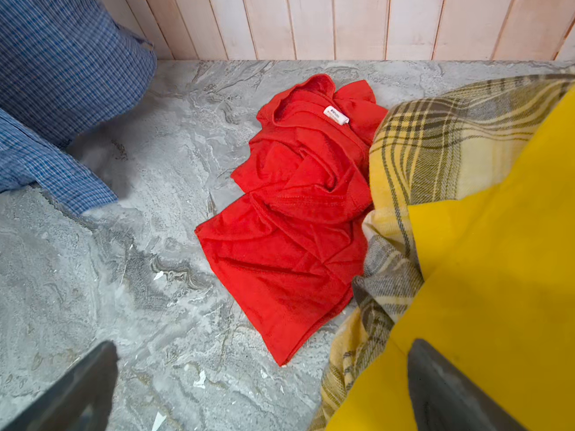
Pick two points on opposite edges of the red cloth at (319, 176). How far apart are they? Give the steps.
Actual span ≈ 29.2 cm
Endpoints: (245, 314), (368, 86)
Apparent span = √((368 − 245)² + (314 − 86)²) = 259 px
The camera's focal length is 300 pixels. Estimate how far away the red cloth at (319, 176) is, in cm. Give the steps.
Depth = focal length × actual span ÷ apparent span = 300 × 29.2 ÷ 259 = 33.8 cm
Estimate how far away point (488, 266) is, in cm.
15.0
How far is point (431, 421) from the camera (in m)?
0.083
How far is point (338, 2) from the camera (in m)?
0.425
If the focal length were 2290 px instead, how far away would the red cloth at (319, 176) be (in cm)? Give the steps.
Depth = focal length × actual span ÷ apparent span = 2290 × 29.2 ÷ 259 = 258.2 cm
